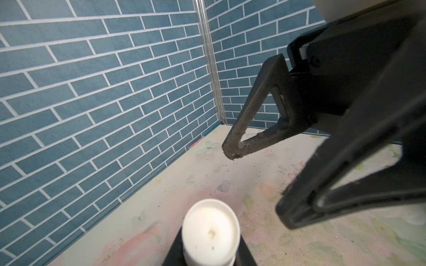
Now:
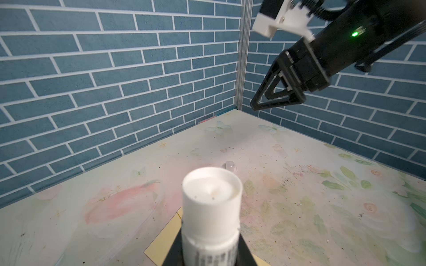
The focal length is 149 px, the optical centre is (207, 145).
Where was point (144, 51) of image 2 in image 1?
[120, 101]
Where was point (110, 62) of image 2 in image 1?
[90, 121]
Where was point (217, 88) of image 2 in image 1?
[198, 111]
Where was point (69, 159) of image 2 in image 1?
[67, 225]
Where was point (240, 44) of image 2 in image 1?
[209, 66]
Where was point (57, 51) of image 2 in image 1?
[38, 128]
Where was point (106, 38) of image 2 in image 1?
[82, 101]
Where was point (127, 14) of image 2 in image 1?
[97, 75]
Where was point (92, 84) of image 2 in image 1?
[77, 146]
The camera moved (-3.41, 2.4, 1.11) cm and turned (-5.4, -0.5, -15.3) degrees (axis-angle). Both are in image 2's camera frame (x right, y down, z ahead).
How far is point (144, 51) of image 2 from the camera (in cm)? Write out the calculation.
In image 1: (120, 101)
Lens distortion: small, but non-square pixels can throw off triangulation
Depth ≈ 47.5 cm
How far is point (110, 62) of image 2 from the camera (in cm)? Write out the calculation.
In image 1: (90, 121)
Lens distortion: small, but non-square pixels can throw off triangulation
Depth ≈ 43.3 cm
